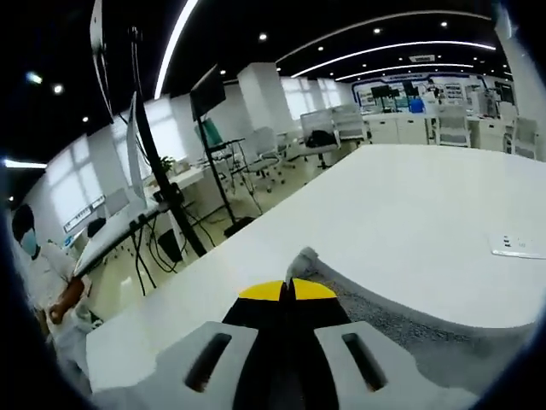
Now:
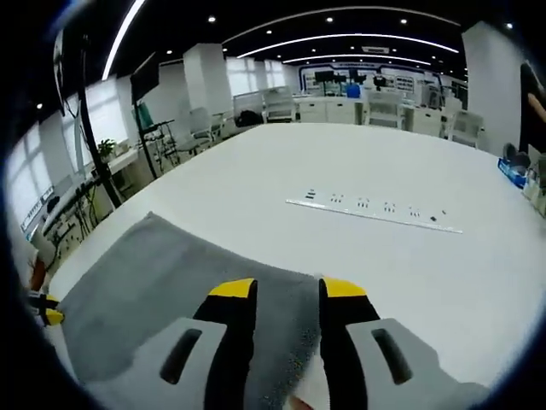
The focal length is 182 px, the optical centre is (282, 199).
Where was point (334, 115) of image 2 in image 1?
[406, 133]
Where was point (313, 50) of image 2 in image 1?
[364, 65]
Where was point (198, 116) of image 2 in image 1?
[263, 136]
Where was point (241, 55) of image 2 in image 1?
[295, 74]
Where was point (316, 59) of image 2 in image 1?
[367, 74]
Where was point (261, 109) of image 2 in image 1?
[332, 128]
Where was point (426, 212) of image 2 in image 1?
out of view
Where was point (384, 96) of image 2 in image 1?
[448, 108]
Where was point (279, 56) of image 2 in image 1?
[331, 74]
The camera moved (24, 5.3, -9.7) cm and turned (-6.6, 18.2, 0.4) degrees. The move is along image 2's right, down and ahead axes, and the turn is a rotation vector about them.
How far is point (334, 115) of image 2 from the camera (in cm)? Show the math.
Match in image 1: (406, 133)
Lens distortion: too large to triangulate
Estimated depth ~ 220.3 cm
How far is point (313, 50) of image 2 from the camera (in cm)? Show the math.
Match in image 1: (364, 65)
Lens distortion: too large to triangulate
Estimated depth ~ 454.0 cm
